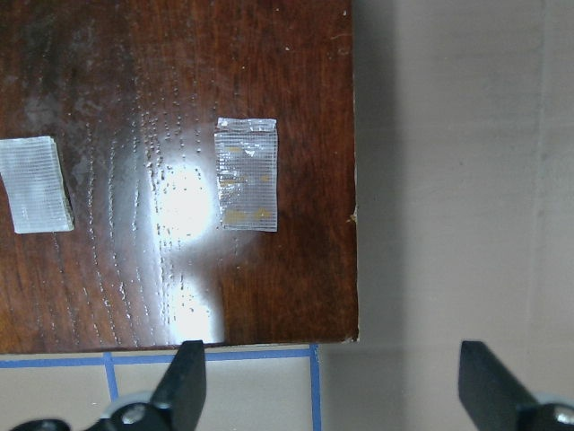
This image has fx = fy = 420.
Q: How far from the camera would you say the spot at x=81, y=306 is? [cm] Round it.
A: 24
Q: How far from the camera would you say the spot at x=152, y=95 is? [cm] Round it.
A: 22
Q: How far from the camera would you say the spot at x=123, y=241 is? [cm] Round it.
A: 23
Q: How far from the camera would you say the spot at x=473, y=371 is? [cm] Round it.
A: 14
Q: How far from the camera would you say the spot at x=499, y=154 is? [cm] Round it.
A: 41
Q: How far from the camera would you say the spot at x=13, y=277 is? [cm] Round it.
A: 24
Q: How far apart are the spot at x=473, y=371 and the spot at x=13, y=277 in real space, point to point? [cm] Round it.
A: 24
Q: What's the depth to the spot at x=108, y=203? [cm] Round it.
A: 23
